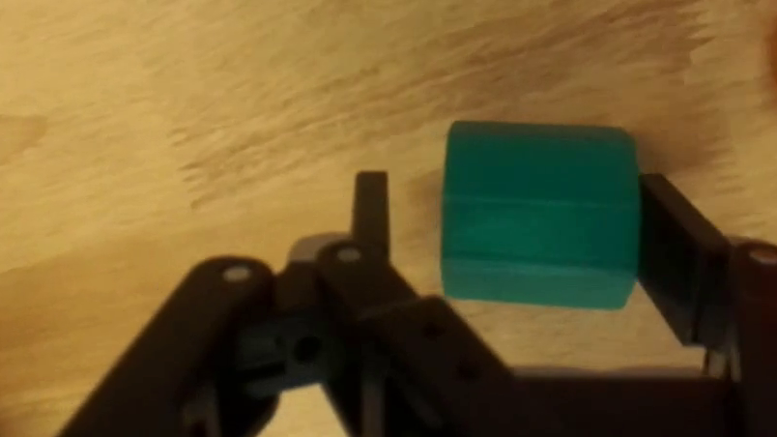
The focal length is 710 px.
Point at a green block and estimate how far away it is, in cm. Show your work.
Position in the image: (539, 216)
Endpoints: (442, 211), (640, 219)
Apparent span = √((640 - 442)² + (219 - 211)²) = 198 px
Physical span ≈ 3.8 cm
Distance = focal length · physical span / apparent span = 710 · 3.8 / 198 = 13.6 cm
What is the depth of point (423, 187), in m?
0.180
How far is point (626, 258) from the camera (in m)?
0.137
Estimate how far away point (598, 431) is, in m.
0.085
